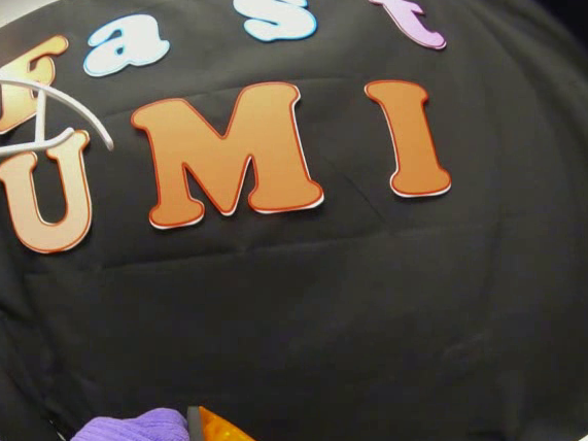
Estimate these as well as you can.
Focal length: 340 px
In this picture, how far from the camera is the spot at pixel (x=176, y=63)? 27.8 inches
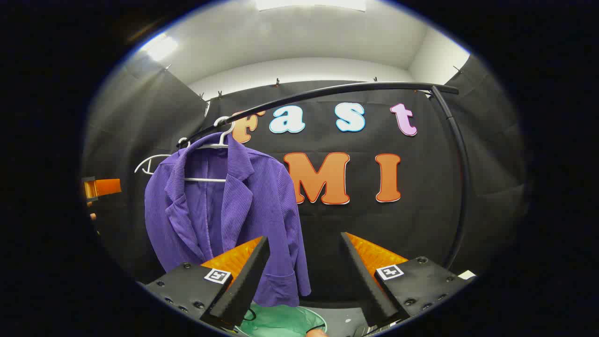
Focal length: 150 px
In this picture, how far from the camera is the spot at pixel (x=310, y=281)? 28.6 inches
